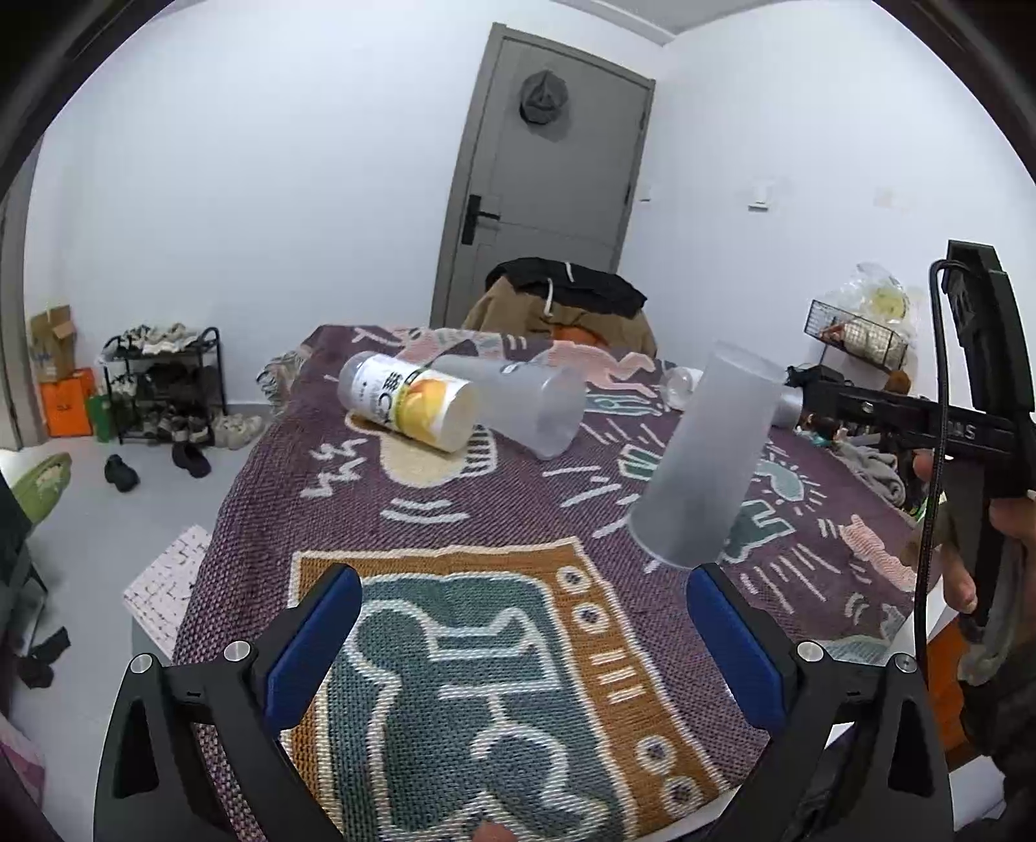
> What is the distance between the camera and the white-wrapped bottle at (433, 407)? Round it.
Approximately 31 cm.
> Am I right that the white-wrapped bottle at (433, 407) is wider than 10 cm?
no
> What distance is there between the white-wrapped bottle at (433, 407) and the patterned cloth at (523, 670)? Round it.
I'd say 21 cm.
